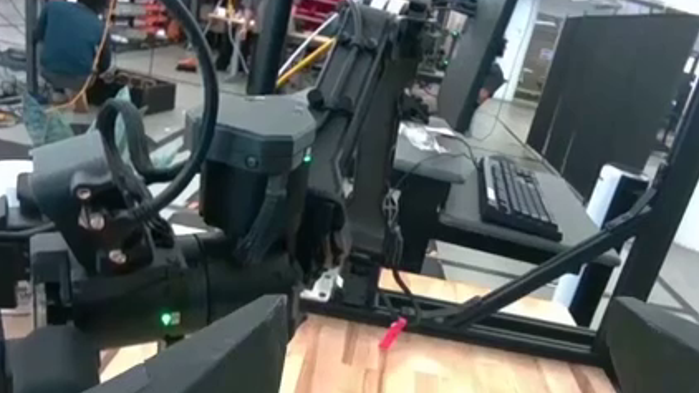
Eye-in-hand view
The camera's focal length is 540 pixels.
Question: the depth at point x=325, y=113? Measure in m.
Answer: 0.420 m

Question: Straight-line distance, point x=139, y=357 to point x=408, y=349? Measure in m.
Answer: 0.310 m

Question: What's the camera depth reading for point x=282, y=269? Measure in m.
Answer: 0.313 m

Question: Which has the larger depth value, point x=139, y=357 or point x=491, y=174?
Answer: point x=491, y=174

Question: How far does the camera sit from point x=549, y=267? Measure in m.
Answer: 0.666 m

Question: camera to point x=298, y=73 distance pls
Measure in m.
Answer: 1.122 m

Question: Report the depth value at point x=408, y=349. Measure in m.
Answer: 0.671 m

